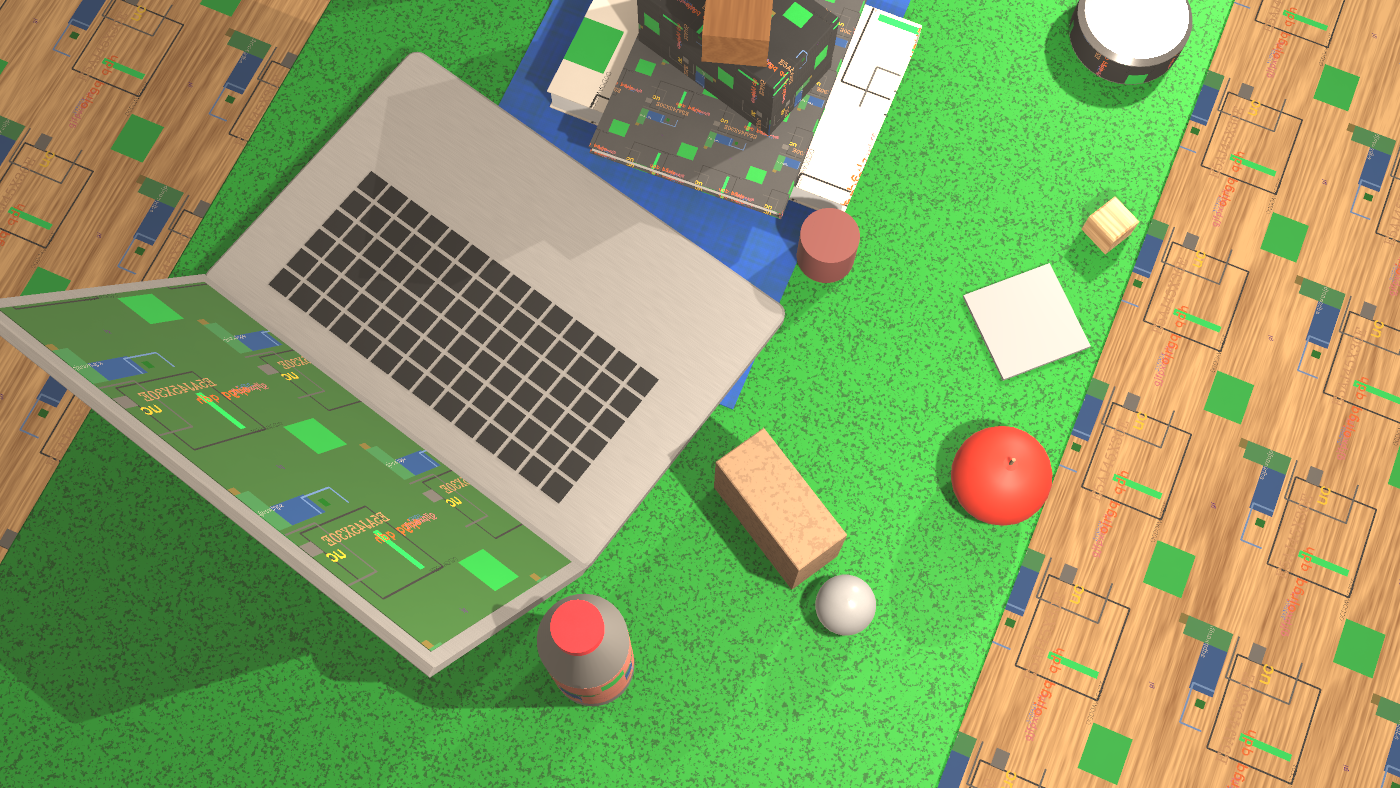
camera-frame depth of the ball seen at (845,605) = 988 mm
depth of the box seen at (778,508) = 978 mm
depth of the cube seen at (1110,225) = 1086 mm
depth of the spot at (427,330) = 1072 mm
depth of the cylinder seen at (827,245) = 1065 mm
